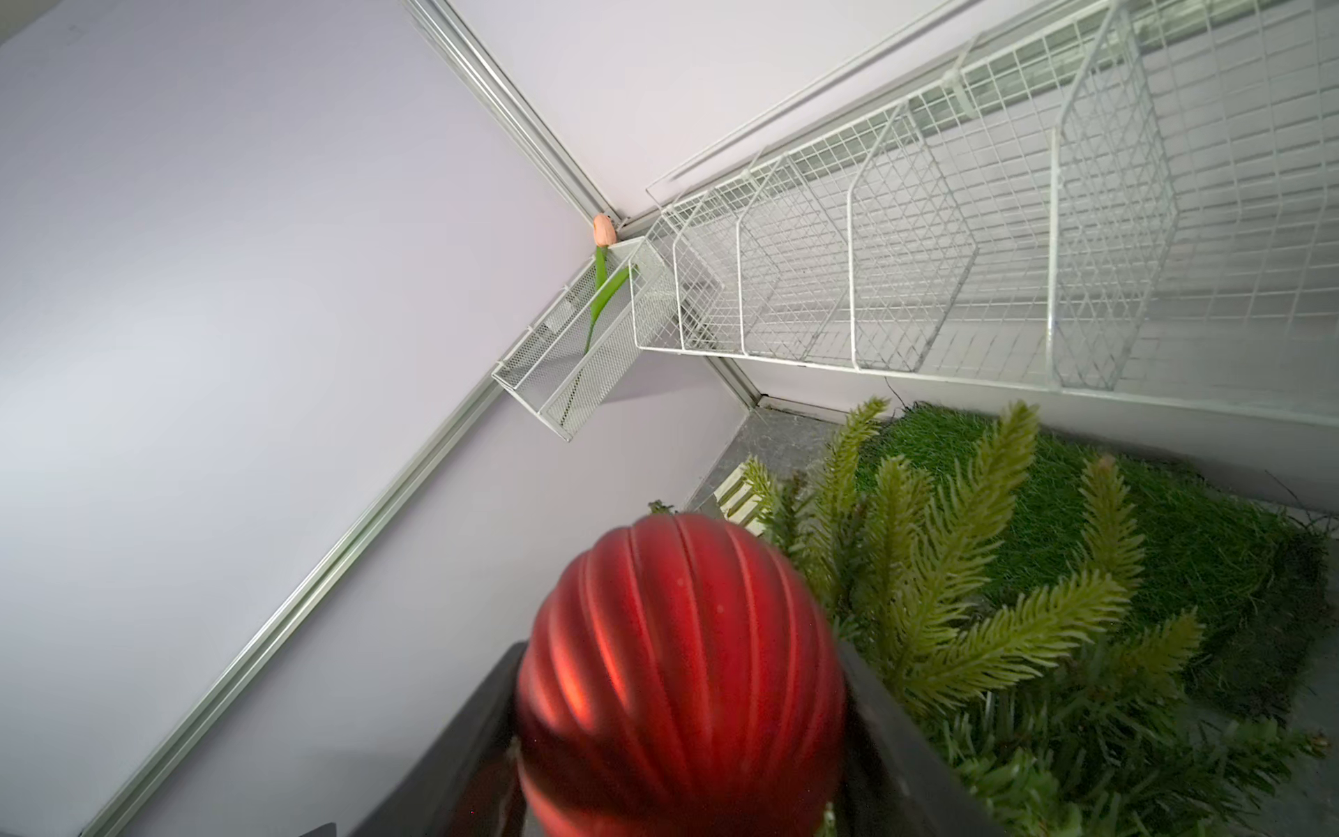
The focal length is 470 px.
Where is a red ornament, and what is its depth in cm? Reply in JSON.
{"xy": [681, 690], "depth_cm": 6.3}
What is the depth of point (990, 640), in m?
0.162
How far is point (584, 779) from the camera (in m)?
0.063
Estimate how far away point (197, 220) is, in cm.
55.0
